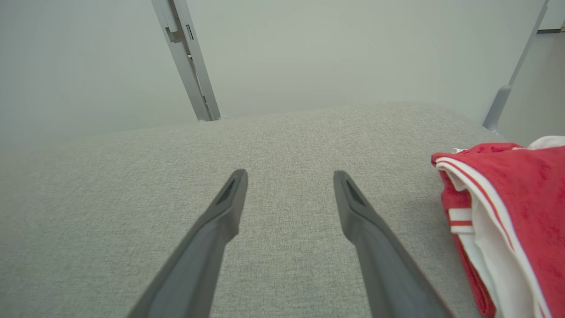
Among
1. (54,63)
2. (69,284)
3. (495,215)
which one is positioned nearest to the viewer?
(495,215)

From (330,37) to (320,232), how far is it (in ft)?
1.812

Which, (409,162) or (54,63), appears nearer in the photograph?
(409,162)

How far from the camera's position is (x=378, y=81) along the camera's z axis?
25.51 inches

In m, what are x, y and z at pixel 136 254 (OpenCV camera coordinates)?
(-0.127, 0.085, 0.186)

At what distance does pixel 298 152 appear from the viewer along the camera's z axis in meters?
0.278

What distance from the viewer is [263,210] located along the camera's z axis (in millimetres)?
210

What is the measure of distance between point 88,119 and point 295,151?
2.453 ft

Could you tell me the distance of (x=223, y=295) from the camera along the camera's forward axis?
0.507 ft

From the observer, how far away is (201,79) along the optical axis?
625mm

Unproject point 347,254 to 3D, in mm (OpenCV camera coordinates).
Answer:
(51, 76, 170)

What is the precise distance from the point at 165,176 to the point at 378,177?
0.252m

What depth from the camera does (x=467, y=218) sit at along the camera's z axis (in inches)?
5.64

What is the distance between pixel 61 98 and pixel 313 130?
78.2 centimetres

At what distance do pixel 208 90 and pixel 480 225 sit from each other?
2.173 feet

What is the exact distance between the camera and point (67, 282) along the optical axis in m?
0.172

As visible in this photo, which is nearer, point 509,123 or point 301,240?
point 301,240

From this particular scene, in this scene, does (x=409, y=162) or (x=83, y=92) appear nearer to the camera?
(x=409, y=162)

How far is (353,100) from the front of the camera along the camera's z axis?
26.74 inches

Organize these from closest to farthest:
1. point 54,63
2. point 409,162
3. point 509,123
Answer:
point 409,162 → point 54,63 → point 509,123

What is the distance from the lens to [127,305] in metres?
0.155

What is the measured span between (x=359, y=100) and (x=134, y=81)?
66.8cm

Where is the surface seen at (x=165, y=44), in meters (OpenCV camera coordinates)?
(-0.304, -0.294, 0.558)
